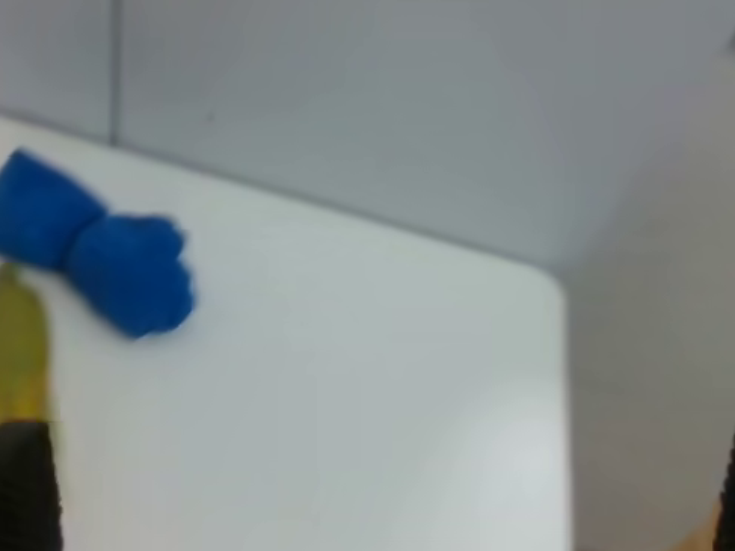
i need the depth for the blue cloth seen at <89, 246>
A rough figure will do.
approximately 0.64 metres

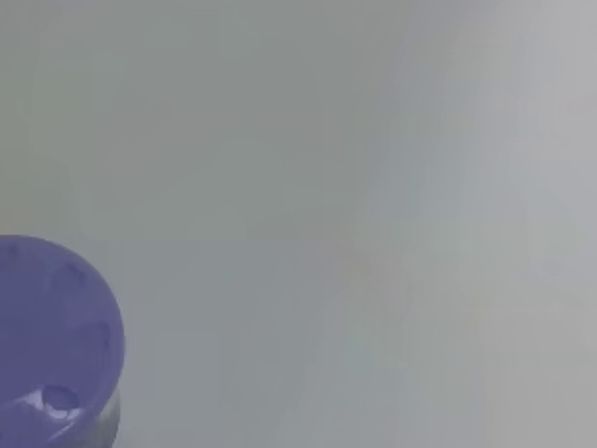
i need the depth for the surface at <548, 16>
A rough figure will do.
approximately 0.54 metres

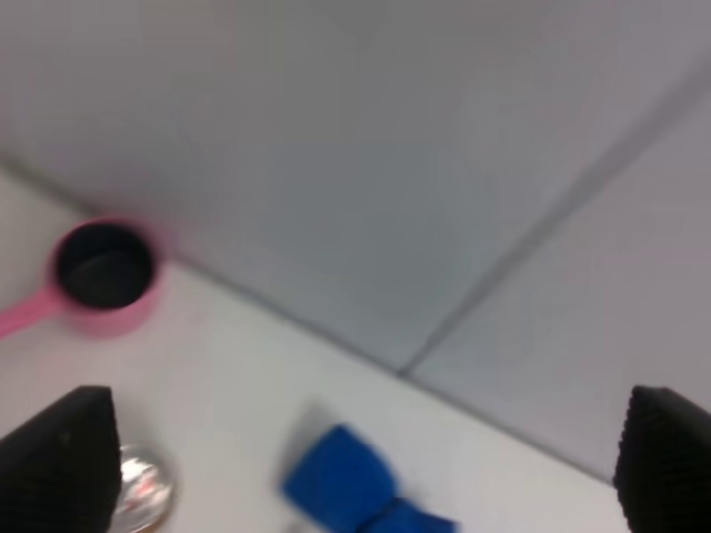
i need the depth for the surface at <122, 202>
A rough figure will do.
approximately 0.56 metres

